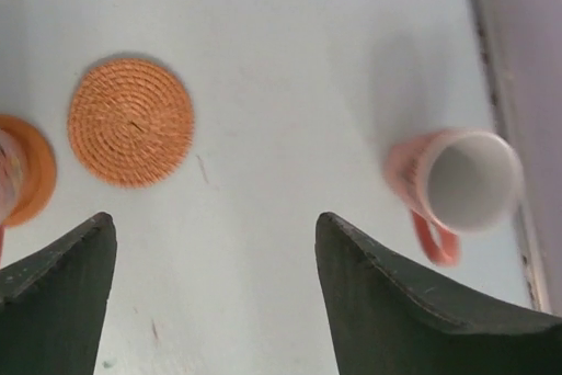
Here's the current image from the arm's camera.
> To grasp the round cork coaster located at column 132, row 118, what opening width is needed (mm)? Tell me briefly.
It measures about 99 mm.
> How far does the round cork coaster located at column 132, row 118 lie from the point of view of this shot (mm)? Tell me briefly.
373 mm or so.
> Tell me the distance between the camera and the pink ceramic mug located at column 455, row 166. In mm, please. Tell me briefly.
About 343 mm.
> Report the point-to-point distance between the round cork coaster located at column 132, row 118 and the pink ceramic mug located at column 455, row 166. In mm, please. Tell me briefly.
About 246 mm.
